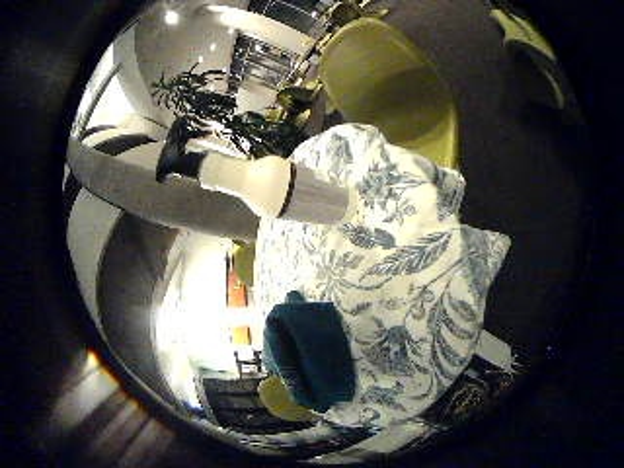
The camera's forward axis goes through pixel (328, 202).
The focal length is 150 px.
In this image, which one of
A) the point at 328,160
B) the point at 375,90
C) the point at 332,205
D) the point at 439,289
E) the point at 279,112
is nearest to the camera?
the point at 439,289

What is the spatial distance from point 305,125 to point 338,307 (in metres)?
2.866

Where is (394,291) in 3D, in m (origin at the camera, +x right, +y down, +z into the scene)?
(0.075, 0.111, 0.145)

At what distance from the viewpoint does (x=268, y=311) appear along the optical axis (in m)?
0.450

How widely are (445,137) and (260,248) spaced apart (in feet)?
2.970

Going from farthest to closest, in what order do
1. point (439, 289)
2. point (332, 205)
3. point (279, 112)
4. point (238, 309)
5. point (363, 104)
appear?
point (238, 309)
point (279, 112)
point (363, 104)
point (332, 205)
point (439, 289)

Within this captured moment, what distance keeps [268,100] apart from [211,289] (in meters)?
6.550

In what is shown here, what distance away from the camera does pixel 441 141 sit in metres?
0.391

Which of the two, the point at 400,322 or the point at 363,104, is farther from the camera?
the point at 363,104

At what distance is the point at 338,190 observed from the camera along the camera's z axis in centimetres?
20.4

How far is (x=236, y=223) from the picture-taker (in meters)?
1.491

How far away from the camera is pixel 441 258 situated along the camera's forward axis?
0.117 meters

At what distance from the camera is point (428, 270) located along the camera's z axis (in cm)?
12.4

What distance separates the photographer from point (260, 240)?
69.4 cm

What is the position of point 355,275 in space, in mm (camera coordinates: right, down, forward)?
(36, 114, 196)

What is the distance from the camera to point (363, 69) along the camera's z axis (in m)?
0.386

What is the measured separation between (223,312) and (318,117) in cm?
622.2

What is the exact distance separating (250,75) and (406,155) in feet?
20.080

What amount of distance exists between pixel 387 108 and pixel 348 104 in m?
0.162

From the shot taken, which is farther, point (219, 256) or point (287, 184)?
point (219, 256)

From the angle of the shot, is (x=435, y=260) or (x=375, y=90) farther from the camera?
(x=375, y=90)

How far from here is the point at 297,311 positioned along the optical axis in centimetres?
16.1

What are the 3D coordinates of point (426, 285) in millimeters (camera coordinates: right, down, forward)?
(99, 92, 120)
